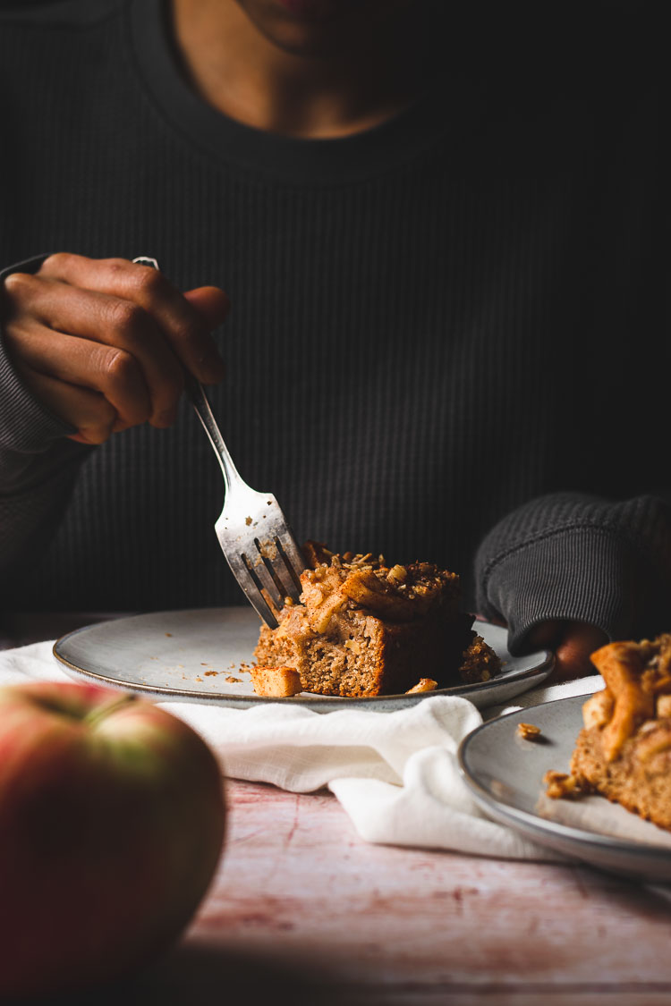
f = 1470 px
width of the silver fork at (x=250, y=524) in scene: 2.9 cm.
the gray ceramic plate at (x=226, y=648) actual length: 19.8 cm.
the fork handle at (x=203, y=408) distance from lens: 65.3 cm.
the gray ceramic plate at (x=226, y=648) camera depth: 62.8 cm.
